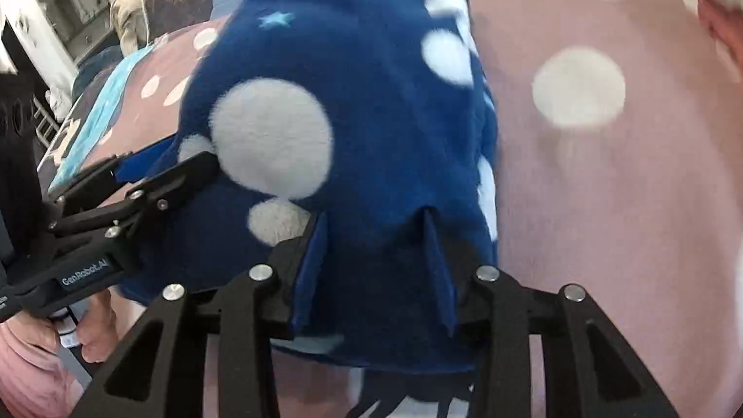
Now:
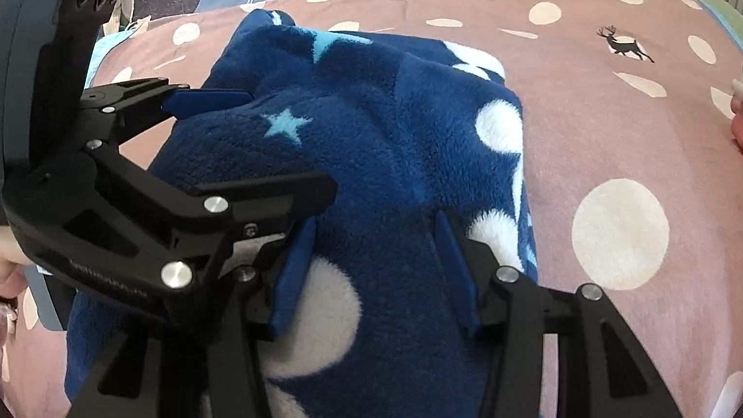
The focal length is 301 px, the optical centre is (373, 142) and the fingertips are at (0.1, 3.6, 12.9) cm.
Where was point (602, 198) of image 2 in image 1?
[560, 66]
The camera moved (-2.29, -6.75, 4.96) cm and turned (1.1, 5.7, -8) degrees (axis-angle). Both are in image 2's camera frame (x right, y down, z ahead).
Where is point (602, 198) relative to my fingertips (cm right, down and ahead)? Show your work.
Same point in image 1: (560, 66)
Lens distortion: too large to triangulate
Depth by eye ≈ 14.2 cm
Right of the camera ≈ 14.0 cm
Down from the camera ≈ 3.5 cm
From the fingertips = (right, down, depth) − fingertips = (14.0, 3.5, 14.2) − (0.1, 3.6, 12.9) = (13.9, -0.1, 1.3) cm
Would the fingertips close on that exact spot? no
